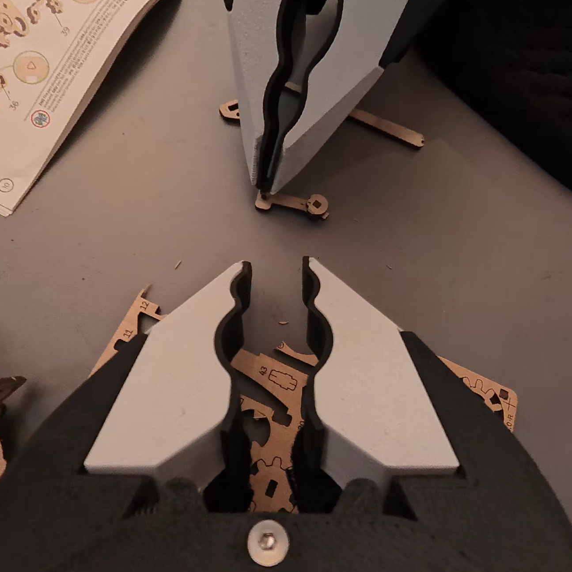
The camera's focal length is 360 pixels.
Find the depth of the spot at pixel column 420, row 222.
19.3 cm

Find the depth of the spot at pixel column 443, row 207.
19.8 cm

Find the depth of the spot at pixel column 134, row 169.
16.9 cm

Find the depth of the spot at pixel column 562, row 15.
22.0 cm

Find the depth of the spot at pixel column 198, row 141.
17.9 cm

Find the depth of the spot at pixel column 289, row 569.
4.7 cm

